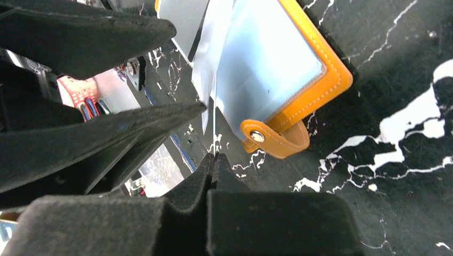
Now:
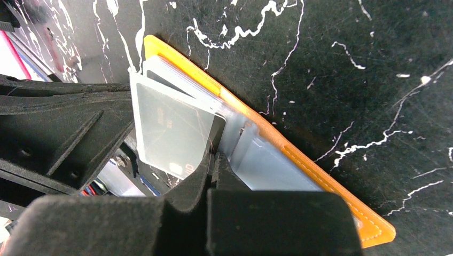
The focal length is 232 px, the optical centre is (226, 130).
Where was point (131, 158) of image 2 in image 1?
[141, 64]
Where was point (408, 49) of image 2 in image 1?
out of view
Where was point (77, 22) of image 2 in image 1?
out of view
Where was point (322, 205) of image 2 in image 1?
on the gripper
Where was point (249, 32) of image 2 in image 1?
out of view
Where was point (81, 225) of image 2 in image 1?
on the gripper
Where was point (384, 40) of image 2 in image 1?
out of view
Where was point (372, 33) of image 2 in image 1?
out of view
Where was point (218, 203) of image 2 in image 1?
on the gripper
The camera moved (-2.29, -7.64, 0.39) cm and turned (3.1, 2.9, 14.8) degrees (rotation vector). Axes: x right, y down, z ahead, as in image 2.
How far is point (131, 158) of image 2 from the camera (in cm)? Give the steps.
Match in image 1: (141, 64)
Lens distortion: small
Without the rotation = (141, 64) rotated by (-3.1, -2.9, -14.8) degrees = (116, 101)
Parallax in y = 101 - 158 = -57 px
Pixels from centre = 101 - 130 = -29 px
Depth = (focal length * move down - pixels from centre * move ahead) / parallax = (232 * (-7.64) - (-29) * 0.39) / (-57) = (-1772.48 - (-11.31)) / (-57) = -1761.17 / (-57) = 30.9 cm
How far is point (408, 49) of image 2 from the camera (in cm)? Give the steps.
Match in image 1: out of view, so can't triangulate
Depth by eye ~ 6.5 cm
